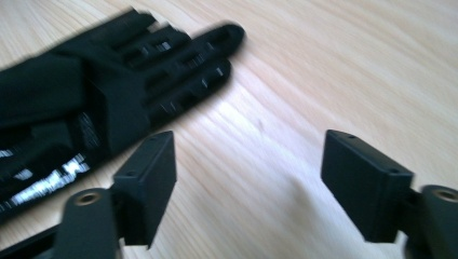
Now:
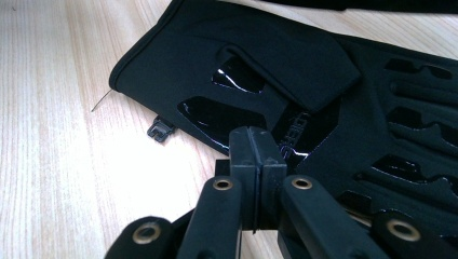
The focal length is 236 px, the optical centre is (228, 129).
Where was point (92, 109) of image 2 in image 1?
out of view
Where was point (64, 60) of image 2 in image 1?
out of view
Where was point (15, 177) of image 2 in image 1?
out of view
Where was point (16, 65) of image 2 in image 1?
out of view
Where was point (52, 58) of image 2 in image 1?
out of view
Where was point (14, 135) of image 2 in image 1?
out of view
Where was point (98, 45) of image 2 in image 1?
out of view
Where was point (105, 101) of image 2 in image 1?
out of view
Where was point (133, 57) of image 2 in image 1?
out of view
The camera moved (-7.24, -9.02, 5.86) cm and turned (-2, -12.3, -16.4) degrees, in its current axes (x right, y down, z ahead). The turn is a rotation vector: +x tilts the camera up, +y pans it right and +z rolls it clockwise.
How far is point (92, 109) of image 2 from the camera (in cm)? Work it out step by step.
Same point in image 1: out of view, so can't triangulate
Estimated depth ~ 14.1 cm
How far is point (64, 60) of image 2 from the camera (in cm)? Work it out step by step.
Same point in image 1: out of view, so can't triangulate
Estimated depth ~ 16.2 cm
